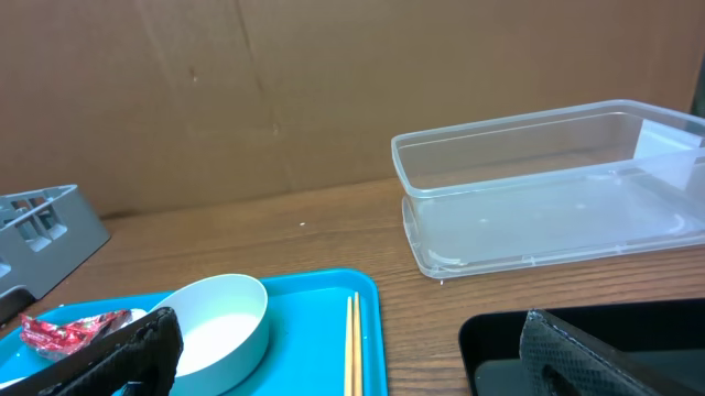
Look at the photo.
gripper pushed 12 centimetres where it points... still short of the tub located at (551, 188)?
A) No B) Yes
Answer: B
Could you work out how far sideways the hand must move to line up with the tub?
A) left 18.6 centimetres B) right 18.6 centimetres
Answer: B
